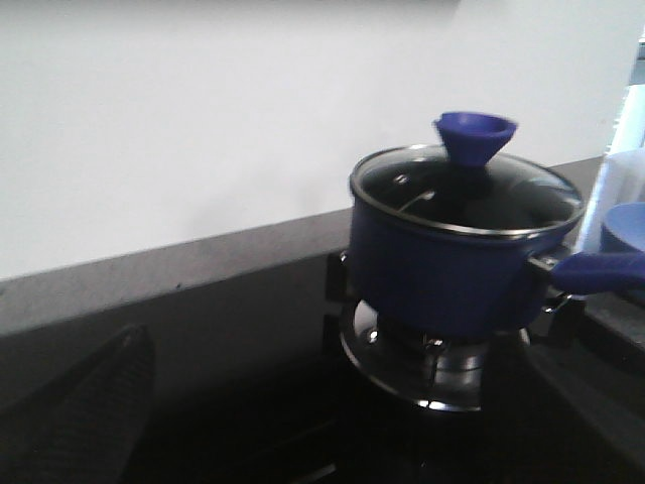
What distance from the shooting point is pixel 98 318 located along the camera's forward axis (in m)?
0.458

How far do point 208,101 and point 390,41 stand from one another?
0.775 ft

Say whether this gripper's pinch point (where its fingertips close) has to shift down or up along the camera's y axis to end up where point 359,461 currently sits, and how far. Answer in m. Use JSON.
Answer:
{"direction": "down", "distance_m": 0.126}

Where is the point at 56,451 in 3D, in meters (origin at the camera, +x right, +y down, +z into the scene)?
(-0.039, 0.033, 0.073)

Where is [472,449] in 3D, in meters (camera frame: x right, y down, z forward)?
(0.100, 0.153, 0.337)

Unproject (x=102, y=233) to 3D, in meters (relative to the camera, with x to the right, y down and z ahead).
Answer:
(-0.236, 0.012, 0.534)

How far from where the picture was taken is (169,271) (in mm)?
533

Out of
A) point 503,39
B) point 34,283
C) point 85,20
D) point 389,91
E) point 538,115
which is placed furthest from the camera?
point 538,115

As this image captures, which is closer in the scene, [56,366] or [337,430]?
[337,430]

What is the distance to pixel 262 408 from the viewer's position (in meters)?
0.371

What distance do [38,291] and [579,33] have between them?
797 millimetres

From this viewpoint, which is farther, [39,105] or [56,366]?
[39,105]

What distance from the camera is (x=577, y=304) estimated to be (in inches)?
14.97

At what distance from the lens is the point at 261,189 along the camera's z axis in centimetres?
60.3

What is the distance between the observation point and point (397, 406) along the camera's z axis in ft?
1.214

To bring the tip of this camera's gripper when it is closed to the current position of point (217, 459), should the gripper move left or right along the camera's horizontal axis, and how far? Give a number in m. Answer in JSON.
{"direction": "left", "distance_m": 0.070}

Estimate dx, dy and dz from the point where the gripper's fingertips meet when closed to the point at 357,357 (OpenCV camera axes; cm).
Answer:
(2.9, 7.9, 29.5)

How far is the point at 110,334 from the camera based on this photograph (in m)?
0.441

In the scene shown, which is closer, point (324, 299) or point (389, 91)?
point (324, 299)

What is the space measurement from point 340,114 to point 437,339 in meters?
0.342

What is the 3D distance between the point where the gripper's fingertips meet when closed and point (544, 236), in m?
0.238

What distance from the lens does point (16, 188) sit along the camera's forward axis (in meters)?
0.475

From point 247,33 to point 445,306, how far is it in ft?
1.156

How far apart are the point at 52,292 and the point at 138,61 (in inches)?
9.52

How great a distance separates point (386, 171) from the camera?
1.264 ft

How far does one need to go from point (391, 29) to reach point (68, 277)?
45.8 cm

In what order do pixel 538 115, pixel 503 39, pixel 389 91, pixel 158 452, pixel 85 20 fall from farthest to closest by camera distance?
pixel 538 115, pixel 503 39, pixel 389 91, pixel 85 20, pixel 158 452
